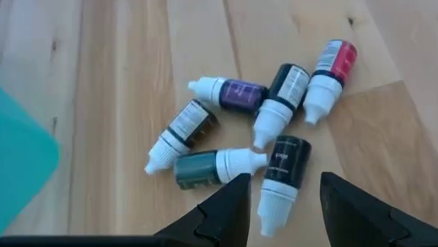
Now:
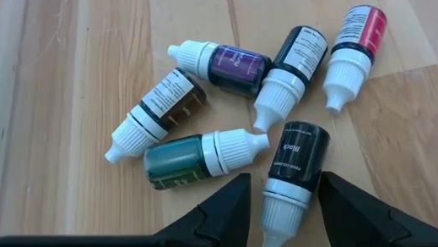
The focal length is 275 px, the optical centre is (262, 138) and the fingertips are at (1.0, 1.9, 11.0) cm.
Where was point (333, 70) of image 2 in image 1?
[311, 92]
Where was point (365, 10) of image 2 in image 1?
[337, 44]
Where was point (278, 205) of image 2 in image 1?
[272, 199]
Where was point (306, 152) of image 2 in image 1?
[292, 159]
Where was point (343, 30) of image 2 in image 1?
[320, 60]
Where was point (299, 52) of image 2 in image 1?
[287, 86]
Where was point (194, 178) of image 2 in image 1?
[209, 184]
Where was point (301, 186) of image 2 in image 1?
[289, 185]
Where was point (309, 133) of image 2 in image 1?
[294, 144]
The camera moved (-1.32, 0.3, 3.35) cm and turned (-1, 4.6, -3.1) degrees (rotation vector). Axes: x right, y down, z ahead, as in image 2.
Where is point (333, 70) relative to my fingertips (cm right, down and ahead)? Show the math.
In image 1: (311, 92)
Lens distortion: small
With the camera's turn undone = (311, 92) rotated by (1, -4.6, 3.1) degrees = (291, 90)
Disparity in x = 291 - 333 = -42 px
Pixels from centre = 291 - 262 = 29 px
Depth = (focal length * move right - pixels from centre * move ahead) / disparity = (275 * (-1.32) - 29 * 3.35) / (-42) = (-363 - 97.15) / (-42) = -460.15 / (-42) = 11.0 cm
Right of the camera = (x - centre x) * depth / focal length = (333 - 262) * 11.0 / 275 = 2.8 cm
Down from the camera = (y - centre y) * depth / focal length = (70 - 138) * 11.0 / 275 = -2.7 cm
From the fingertips = (right, down, depth) - fingertips = (2.8, -2.7, 11.0) - (1.0, 1.9, 11.0) = (1.8, -4.6, 0.0) cm
Between the fingers? no
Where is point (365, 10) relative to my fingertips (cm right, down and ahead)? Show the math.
In image 1: (337, 44)
Lens distortion: small
With the camera's turn undone = (337, 44) rotated by (1, -4.6, 3.1) degrees = (319, 44)
Disparity in x = 319 - 365 = -46 px
Pixels from centre = 319 - 262 = 57 px
Depth = (focal length * move right - pixels from centre * move ahead) / disparity = (275 * (-1.32) - 57 * 3.35) / (-46) = (-363 - 190.95) / (-46) = -553.95 / (-46) = 12.0 cm
Right of the camera = (x - centre x) * depth / focal length = (365 - 262) * 12.0 / 275 = 4.5 cm
Down from the camera = (y - centre y) * depth / focal length = (10 - 138) * 12.0 / 275 = -5.6 cm
From the fingertips = (right, down, depth) - fingertips = (4.5, -5.6, 12.0) - (1.0, 1.9, 11.0) = (3.5, -7.5, 1.0) cm
Between the fingers? no
